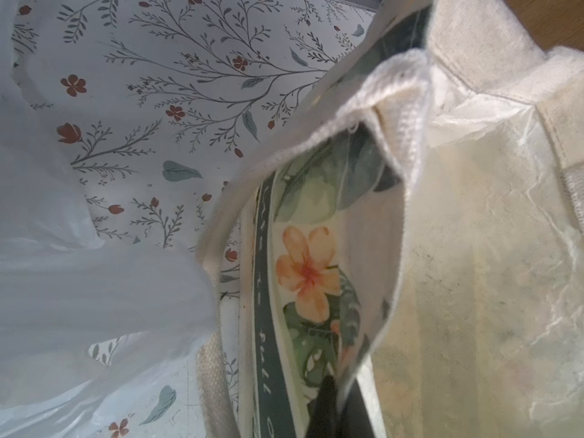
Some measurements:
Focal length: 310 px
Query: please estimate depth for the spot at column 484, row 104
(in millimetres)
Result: Estimated at 164 millimetres.
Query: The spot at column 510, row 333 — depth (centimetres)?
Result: Somewhere near 19.6 centimetres.
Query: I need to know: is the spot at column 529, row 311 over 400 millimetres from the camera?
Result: no
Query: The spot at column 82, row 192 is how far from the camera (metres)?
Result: The spot at column 82, row 192 sits about 0.268 metres away.
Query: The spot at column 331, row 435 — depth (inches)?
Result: Roughly 2.8 inches.
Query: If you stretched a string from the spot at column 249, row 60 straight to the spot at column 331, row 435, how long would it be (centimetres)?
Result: Looks like 35.4 centimetres.
